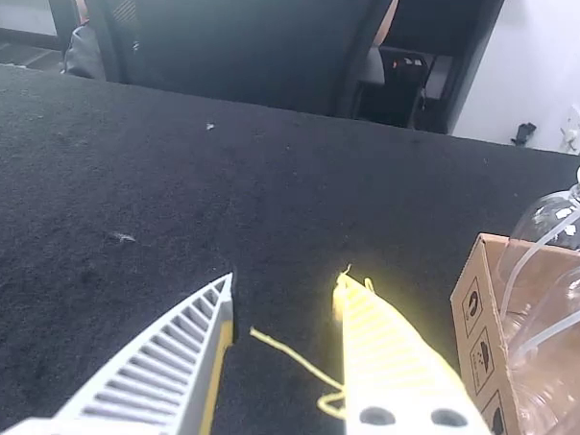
In three-dimensional space, how far apart are the black table at (182, 162) and the spot at pixel (317, 84)? A rough figure will do.
13 in
How far does the camera sit from the spot at pixel (329, 342)? A rough figure will do.
9 in
Which is closer to the camera if you compare the spot at pixel (317, 84) and the black table at (182, 162)?
the black table at (182, 162)
I want to know how far the spot at pixel (132, 230) is from the spot at pixel (329, 342). A rough figure will do.
5 in
Camera-to-spot at pixel (146, 209) range? A rough figure will do.
11 in
What's the depth to the spot at pixel (162, 253)? A rough figure will do.
10 in
